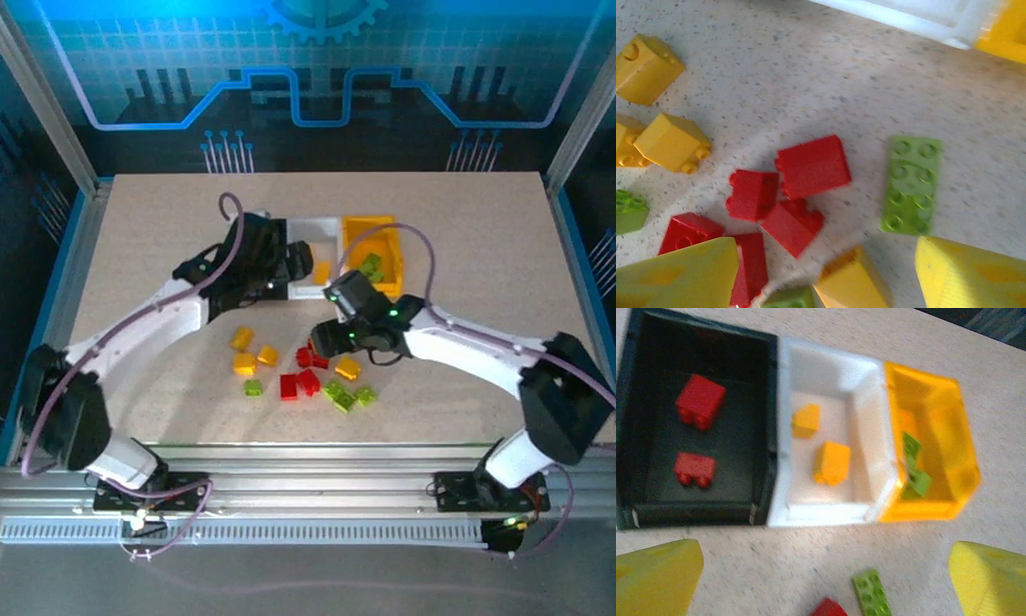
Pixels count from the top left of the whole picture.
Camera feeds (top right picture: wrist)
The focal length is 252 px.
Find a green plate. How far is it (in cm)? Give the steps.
Pixel: (910, 183)
Opposite edges: (905, 234), (917, 137)
Size in the image = sqrt((917 - 905)^2 + (234 - 137)^2) = 98 px
True size ≈ 6.2 cm
Distance from the camera = focal length * true size / size in the image = 252 * 6.2 / 98 = 15.9 cm
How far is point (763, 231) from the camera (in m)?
0.19
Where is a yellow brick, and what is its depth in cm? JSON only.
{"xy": [853, 285], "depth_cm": 14.3}
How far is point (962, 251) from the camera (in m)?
0.07
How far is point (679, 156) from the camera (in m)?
0.18
